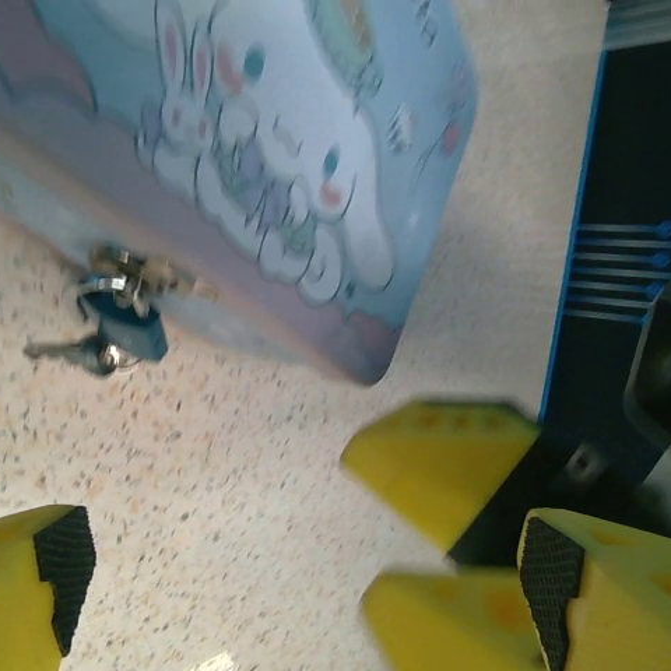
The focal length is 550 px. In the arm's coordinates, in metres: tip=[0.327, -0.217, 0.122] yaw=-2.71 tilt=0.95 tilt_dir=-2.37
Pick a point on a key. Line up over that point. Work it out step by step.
Key: pixel (59, 351)
Going straight down, the gripper lands at: (3, 405)
Offset right in the image ≈ 0.018 m
Offset up in the image ≈ 0.014 m
Image right, in the arm's axes = (cos(yaw), sin(yaw)) = (cos(-2.71), sin(-2.71)) = (-0.908, -0.418)
Image up, in the arm's axes = (-sin(yaw), cos(yaw)) = (0.418, -0.908)
Move = offset right × image right + offset up × image up = 0.018 × (-0.908, -0.418) + 0.014 × (0.418, -0.908) = (-0.010, -0.020) m
Target = tip + move = (0.327, -0.217) + (-0.010, -0.020) = (0.317, -0.237) m
Distance to move = √((-0.010)² + (-0.020)²) = 0.022 m
Lined up to begin with (within 0.02 m)? 0.022 ≥ 0.02, so no
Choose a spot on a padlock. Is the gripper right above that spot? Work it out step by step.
Padlock: pixel (130, 329)
Going straight down, the gripper lands at: (3, 405)
Offset right in the image ≈ 0.026 m
Offset up in the image ≈ 0.022 m
Image right, in the arm's axes = (cos(yaw), sin(yaw)) = (cos(-2.71), sin(-2.71)) = (-0.908, -0.418)
Image up, in the arm's axes = (-sin(yaw), cos(yaw)) = (0.418, -0.908)
Move = offset right × image right + offset up × image up = 0.026 × (-0.908, -0.418) + 0.022 × (0.418, -0.908) = (-0.014, -0.031) m
Target = tip + move = (0.327, -0.217) + (-0.014, -0.031) = (0.313, -0.248) m
Distance to move = √((-0.014)² + (-0.031)²) = 0.034 m
Lined up (within 0.02 m)? 0.034 ≥ 0.02, so no
